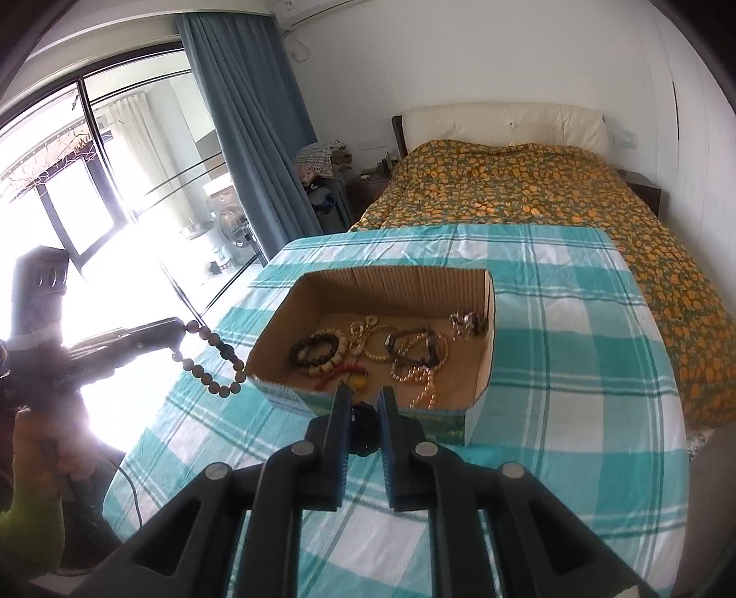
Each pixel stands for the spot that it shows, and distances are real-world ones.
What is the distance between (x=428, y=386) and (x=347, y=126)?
250.9 cm

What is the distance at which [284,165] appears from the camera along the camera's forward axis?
1.685 metres

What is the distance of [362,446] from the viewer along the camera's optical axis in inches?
4.21

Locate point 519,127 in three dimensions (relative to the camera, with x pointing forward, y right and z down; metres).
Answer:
(1.431, 1.111, -1.354)

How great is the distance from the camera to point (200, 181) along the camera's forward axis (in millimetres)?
2314

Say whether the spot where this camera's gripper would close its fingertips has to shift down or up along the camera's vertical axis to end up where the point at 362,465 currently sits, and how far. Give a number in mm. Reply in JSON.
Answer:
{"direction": "down", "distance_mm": 128}

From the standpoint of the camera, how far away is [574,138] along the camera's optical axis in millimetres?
1287

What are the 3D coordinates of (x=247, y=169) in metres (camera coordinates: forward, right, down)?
(1.504, -0.729, -0.941)

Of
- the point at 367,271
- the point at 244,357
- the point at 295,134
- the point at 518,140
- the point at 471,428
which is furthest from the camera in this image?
the point at 295,134

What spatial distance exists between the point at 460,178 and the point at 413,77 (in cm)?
99.6

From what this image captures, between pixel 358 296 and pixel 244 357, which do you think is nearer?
pixel 358 296

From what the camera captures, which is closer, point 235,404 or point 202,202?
point 235,404

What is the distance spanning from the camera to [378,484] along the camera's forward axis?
0.871 ft

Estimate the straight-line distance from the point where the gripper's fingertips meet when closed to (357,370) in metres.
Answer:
0.253

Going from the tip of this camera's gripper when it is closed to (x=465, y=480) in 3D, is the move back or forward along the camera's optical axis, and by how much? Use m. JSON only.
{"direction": "back", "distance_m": 0.068}

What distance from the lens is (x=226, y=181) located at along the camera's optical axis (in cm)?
216.9

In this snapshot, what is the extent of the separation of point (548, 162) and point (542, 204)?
1.968ft

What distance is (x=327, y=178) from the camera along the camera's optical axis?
2.110 m

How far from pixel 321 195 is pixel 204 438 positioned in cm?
208.3

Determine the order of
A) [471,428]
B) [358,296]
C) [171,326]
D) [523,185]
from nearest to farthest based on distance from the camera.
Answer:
[171,326], [471,428], [358,296], [523,185]

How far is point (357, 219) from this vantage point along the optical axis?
2.475m

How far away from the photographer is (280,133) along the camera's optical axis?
6.248ft

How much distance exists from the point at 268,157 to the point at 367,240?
4.586 ft

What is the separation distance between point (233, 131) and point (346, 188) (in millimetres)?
1170

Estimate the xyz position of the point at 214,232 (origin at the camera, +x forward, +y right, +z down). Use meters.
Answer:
(2.535, -1.529, -0.879)

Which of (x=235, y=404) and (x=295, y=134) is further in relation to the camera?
(x=295, y=134)

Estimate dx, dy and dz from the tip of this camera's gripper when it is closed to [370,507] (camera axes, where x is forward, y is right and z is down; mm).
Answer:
(118, 7, 160)
